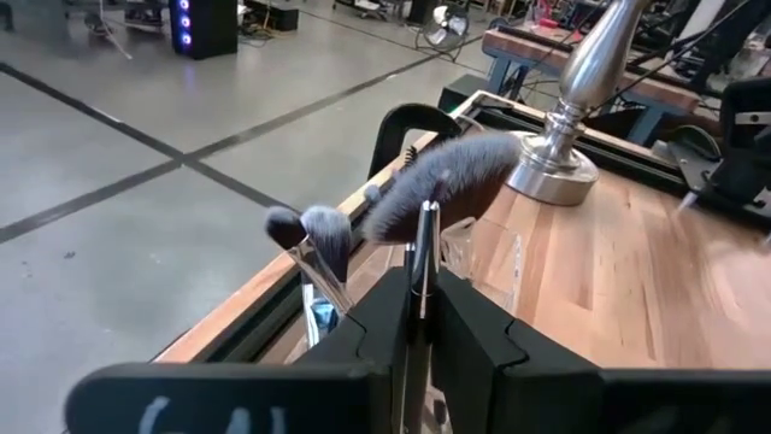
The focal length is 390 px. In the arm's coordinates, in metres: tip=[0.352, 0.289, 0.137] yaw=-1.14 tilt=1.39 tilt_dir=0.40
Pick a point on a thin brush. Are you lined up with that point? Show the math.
Thin brush: pixel (421, 246)
Going straight down, the gripper lands at: (424, 289)
Gap right in the image ≈ -0.006 m
Gap up in the image ≈ -0.005 m (measured in the arm's xy plane; from this camera angle, the point appears above the landing spot)
Image right, in the arm's axes = (cos(yaw), sin(yaw)) = (cos(-1.14), sin(-1.14)) = (0.418, -0.909)
Image up, in the arm's axes = (-sin(yaw), cos(yaw)) = (0.909, 0.418)
Move = gap right × image right + gap up × image up = -0.006 × (0.418, -0.909) + (-0.005) × (0.909, 0.418) = (-0.007, 0.003) m
Target = tip + move = (0.352, 0.289) + (-0.007, 0.003) = (0.345, 0.292) m
Distance to move = √((-0.007)² + 0.003²) = 0.008 m
Lined up (within 0.02 m)? 0.008 < 0.02, so yes
